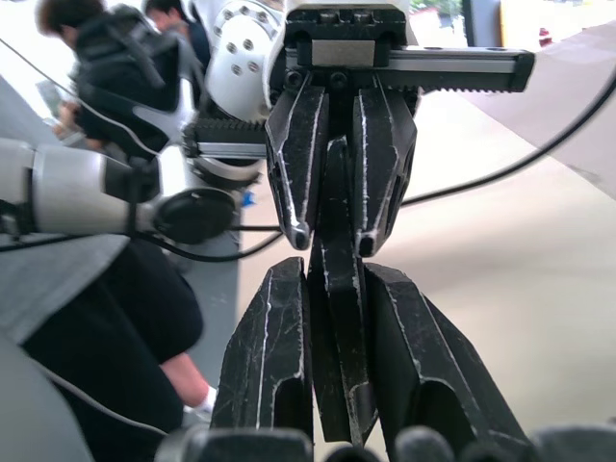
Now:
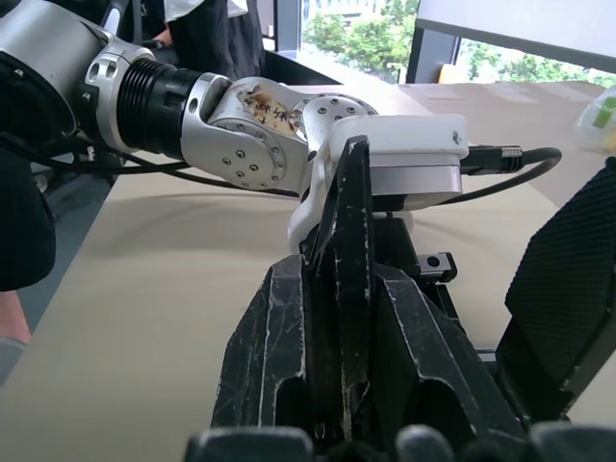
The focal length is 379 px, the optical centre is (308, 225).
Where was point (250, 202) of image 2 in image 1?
hidden
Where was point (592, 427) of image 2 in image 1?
on the gripper
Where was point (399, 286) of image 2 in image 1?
on the gripper
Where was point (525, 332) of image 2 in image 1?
on the gripper
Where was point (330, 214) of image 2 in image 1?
on the gripper
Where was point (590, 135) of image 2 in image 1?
out of view
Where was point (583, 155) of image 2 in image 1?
out of view
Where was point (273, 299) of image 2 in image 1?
on the gripper
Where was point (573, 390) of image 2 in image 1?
on the gripper
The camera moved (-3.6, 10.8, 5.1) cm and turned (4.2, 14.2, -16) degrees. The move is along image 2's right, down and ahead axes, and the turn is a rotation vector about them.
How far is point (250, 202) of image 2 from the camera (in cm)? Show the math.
Match in image 1: hidden, so can't triangulate
Depth ≈ 30.2 cm
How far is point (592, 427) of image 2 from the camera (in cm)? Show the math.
Match in image 1: it moves with the camera, so can't triangulate
Depth ≈ 4.7 cm
